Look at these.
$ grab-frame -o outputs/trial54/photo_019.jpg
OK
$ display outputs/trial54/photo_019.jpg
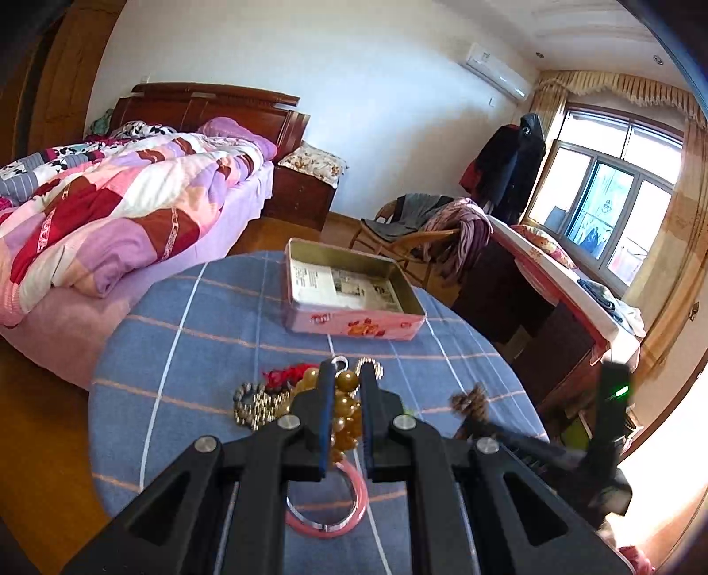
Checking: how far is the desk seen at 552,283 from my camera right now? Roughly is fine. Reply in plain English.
Looks like 102 centimeters.
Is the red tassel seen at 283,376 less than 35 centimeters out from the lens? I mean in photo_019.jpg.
yes
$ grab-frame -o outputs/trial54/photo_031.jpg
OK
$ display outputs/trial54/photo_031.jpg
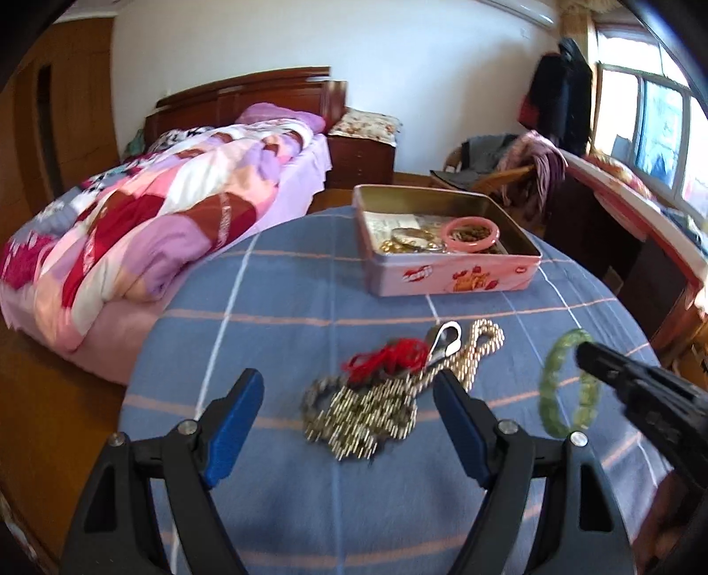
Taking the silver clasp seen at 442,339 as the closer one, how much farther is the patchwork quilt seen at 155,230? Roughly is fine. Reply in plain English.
Around 23 centimeters, I think.
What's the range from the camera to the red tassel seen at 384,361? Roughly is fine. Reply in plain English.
Looks like 17 centimeters.
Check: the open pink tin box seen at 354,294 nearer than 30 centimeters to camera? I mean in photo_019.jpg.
no
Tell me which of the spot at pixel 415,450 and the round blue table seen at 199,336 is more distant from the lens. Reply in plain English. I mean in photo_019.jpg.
That would be the round blue table seen at 199,336.
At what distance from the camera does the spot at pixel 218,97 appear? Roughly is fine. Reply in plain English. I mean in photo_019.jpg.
It's about 163 centimeters away.
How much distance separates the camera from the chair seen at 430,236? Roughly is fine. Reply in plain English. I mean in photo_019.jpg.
Its depth is about 118 centimeters.
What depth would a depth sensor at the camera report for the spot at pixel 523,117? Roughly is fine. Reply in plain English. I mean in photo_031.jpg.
Estimated at 146 centimeters.
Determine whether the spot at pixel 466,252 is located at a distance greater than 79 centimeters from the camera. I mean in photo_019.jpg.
yes
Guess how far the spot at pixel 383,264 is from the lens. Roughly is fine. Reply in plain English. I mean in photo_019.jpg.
I'd say 47 centimeters.
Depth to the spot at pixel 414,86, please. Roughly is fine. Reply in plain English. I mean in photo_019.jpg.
Its depth is about 183 centimeters.
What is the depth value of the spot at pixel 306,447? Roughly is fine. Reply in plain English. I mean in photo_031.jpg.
That's 14 centimeters.
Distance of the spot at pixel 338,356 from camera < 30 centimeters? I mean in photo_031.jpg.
yes
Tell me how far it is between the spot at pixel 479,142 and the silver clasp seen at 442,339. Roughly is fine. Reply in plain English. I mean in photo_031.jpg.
Roughly 151 centimeters in a straight line.
